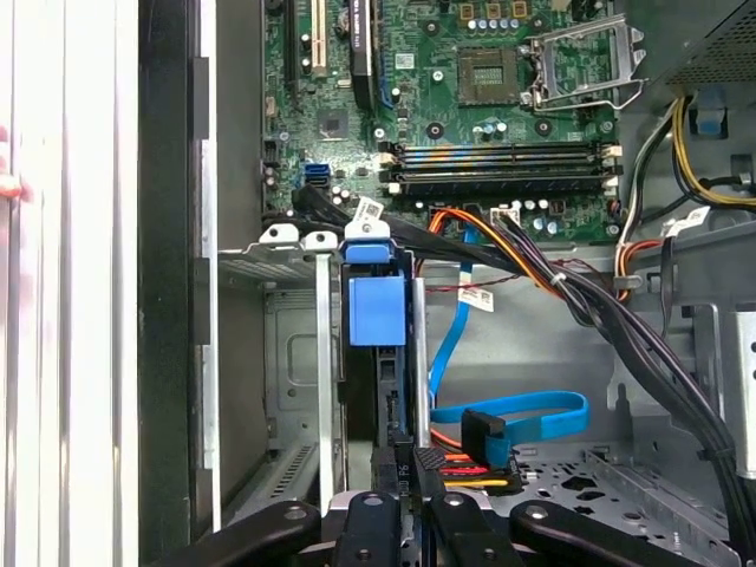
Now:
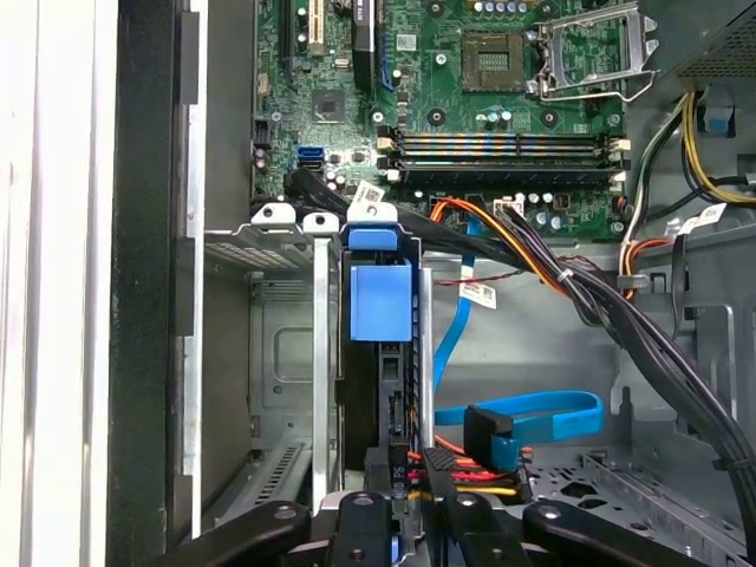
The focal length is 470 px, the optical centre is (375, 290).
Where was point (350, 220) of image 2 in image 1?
[347, 237]
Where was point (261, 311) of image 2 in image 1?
[275, 319]
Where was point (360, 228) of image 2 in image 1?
[357, 244]
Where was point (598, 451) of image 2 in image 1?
[600, 447]
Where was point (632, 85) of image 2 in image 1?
[624, 93]
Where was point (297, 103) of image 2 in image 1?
[303, 122]
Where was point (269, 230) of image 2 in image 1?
[276, 247]
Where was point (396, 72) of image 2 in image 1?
[395, 90]
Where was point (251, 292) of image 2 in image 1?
[264, 301]
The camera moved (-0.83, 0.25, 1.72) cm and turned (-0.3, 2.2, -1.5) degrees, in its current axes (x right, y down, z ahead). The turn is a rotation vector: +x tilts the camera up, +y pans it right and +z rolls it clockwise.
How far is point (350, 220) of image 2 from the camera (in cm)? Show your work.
Same point in image 1: (347, 237)
Lens distortion: small
Corrected for the turn = (347, 237) rotated by (0.3, -2.2, 1.5) degrees = (330, 233)
Shift in x = 330 - 350 = -20 px
Pixels from centre = 330 - 375 = -45 px
Depth = (focal length * move right - pixels from centre * move ahead) / shift = (470 * (-0.83) - (-45) * 1.72) / (-20) = (-390.1 - (-77.4)) / (-20) = -312.7 / (-20) = 15.6 cm
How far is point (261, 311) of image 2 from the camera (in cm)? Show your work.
Same point in image 1: (275, 319)
Lens distortion: small
Corrected for the turn = (275, 319) rotated by (0.3, -2.2, 1.5) degrees = (255, 314)
Shift in x = 255 - 261 = -6 px, too small to triangulate
Depth by eye ≈ 31.6 cm
